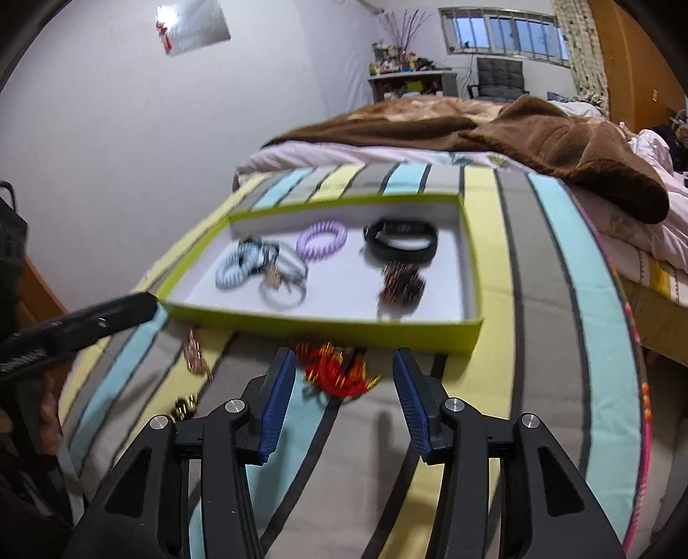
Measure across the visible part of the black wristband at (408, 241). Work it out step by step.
True span ≈ 6.2 cm
Endpoints: (364, 237), (437, 244)
Apparent span = sqrt((437 - 364)^2 + (244 - 237)^2) = 73 px
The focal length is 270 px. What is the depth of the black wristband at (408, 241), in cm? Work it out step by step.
Distance from the camera = focal length * true span / apparent span = 270 * 6.2 / 73 = 22.9 cm
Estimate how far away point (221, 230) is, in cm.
30.2
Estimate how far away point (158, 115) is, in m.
0.82
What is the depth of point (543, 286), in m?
0.16
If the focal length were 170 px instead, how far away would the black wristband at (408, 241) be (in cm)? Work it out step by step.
Distance from the camera = focal length * true span / apparent span = 170 * 6.2 / 73 = 14.4 cm
